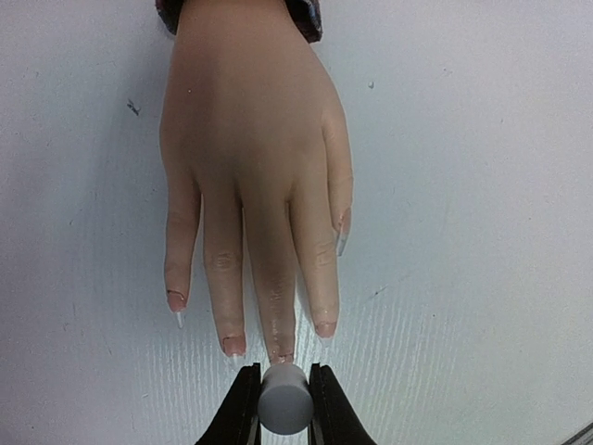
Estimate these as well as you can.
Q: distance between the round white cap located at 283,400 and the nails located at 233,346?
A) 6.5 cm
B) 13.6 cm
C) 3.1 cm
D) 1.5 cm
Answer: A
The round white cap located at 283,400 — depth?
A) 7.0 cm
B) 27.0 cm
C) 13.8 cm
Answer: A
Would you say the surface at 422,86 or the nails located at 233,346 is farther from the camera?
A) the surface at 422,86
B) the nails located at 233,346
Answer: A
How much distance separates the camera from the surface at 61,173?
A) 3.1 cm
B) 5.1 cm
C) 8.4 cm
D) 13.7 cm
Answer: D
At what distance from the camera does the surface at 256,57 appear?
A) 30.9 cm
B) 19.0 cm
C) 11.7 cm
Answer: C
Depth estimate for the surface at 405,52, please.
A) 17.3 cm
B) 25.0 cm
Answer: A
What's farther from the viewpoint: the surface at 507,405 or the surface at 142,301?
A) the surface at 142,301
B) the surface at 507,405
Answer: B
